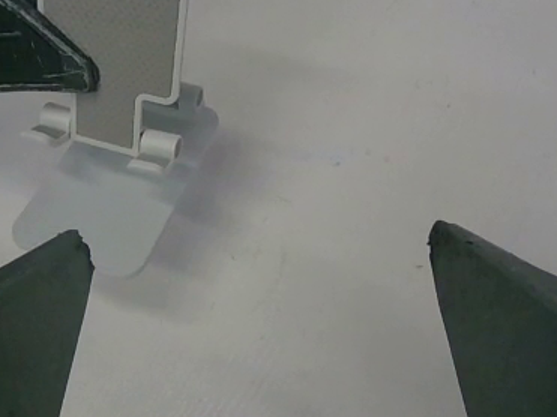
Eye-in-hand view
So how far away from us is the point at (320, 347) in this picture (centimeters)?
Roughly 28.4 cm.
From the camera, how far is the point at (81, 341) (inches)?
12.5 in.
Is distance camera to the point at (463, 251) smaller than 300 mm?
yes
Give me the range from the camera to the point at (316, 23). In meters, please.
About 0.400 m from the camera.
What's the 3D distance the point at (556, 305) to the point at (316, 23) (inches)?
It's about 13.4 in.
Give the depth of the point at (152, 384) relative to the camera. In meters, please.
Its depth is about 0.296 m.
